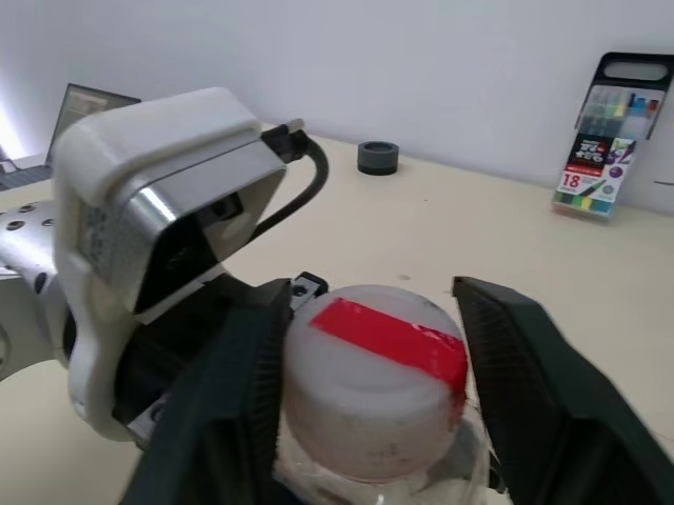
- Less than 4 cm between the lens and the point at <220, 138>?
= No
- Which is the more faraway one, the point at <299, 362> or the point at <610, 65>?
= point at <610, 65>
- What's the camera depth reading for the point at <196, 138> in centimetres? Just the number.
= 9.5
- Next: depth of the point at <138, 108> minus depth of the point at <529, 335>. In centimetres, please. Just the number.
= 2.2
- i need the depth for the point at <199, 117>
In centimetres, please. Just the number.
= 9.9
